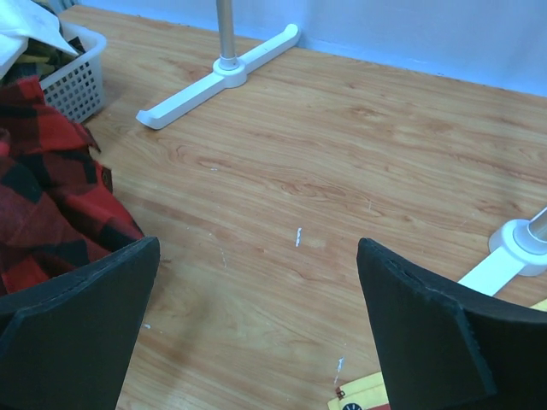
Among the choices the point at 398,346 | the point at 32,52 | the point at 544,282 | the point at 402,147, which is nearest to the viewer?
the point at 398,346

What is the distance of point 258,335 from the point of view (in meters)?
0.325

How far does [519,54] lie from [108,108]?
679mm

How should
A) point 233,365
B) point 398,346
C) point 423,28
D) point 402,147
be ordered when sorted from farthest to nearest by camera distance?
point 423,28 > point 402,147 > point 233,365 > point 398,346

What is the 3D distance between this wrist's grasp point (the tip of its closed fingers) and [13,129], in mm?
197

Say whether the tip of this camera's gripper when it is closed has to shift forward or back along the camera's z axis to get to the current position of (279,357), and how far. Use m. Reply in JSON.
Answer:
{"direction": "forward", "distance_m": 0.163}

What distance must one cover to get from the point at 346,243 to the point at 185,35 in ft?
1.878

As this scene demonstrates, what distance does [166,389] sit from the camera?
0.977 ft

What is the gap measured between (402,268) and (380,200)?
0.333 meters

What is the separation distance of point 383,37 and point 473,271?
1.498 feet

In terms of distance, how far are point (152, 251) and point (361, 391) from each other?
0.795 feet

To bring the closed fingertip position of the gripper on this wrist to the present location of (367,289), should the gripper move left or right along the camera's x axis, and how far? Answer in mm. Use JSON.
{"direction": "right", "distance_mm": 46}

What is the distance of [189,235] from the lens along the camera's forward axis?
1.302 ft

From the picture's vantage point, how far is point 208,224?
406mm

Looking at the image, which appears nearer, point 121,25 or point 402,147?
point 402,147

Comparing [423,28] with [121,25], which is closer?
[423,28]

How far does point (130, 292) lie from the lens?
0.121 m

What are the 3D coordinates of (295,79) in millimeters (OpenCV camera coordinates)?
(43, -220, 590)

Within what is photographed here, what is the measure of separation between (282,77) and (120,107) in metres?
0.283

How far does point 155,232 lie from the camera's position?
1.310 feet

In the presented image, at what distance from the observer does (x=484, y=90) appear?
0.562 m

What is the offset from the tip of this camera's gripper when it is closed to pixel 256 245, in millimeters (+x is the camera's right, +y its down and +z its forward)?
(-10, 30, 238)

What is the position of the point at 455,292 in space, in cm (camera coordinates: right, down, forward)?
(4.8, 2.3, 8.6)

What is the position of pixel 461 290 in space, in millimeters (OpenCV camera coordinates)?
(51, 23, 87)

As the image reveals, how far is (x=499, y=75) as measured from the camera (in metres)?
0.569

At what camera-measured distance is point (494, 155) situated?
18.40 inches

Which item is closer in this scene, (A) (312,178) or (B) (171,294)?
(B) (171,294)
